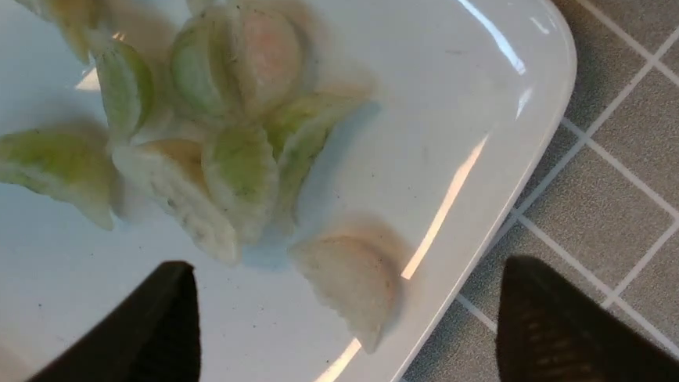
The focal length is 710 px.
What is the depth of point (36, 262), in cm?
28.6
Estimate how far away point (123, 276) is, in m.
0.285
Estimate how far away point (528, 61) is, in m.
0.266
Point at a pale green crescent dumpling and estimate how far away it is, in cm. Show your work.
Location: (44, 160)
Opposite edges: (38, 192), (59, 132)
Span in pixels = √((59 − 38)² + (192 − 132)²) = 64 px
Real span ≈ 2.5 cm
Depth = focal length × real span / span in pixels = 710 × 2.5 / 64 = 27.7 cm
